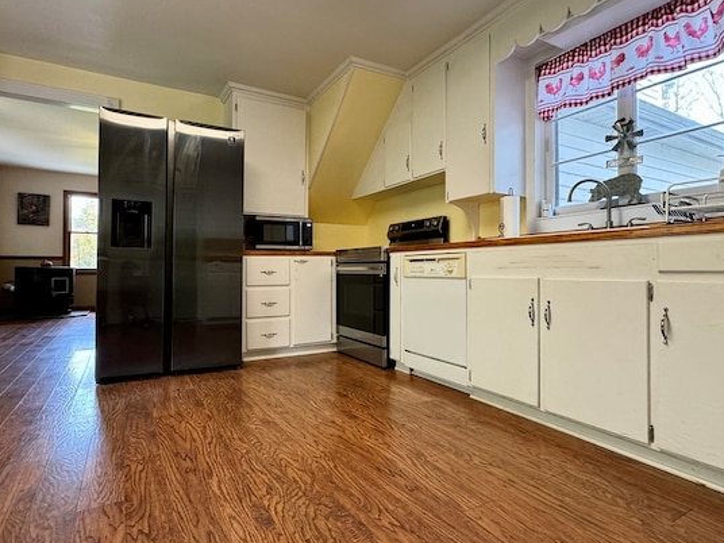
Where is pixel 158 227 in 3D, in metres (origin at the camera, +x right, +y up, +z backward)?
(-1.36, 0.29, -2.78)

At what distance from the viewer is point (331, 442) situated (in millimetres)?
1694

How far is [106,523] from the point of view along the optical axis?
116 cm

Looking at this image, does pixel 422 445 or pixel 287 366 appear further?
pixel 287 366

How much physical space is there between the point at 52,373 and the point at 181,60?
2392mm

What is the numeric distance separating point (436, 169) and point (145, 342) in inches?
90.5

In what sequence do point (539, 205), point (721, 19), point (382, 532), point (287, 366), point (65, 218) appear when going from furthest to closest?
point (65, 218) > point (287, 366) > point (539, 205) > point (721, 19) > point (382, 532)

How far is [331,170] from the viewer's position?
145 inches

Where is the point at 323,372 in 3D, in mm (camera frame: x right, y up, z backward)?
(-267, -699, -2889)

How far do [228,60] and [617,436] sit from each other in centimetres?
323

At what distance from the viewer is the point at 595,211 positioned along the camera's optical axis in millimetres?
2211

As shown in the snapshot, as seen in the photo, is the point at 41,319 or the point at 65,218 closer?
the point at 41,319

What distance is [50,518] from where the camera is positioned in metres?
1.19

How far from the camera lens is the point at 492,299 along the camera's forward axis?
210cm

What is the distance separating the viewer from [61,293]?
6277mm

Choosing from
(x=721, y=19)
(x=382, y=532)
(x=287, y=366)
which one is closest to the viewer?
(x=382, y=532)

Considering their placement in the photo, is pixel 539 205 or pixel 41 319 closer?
pixel 539 205

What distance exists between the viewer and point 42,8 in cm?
240

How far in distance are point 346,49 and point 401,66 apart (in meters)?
0.49

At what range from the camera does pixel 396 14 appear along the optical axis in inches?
96.6

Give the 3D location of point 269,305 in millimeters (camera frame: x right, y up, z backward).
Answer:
(-731, -272, -3288)

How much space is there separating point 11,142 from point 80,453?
5.63 m

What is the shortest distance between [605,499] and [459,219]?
2.08 metres
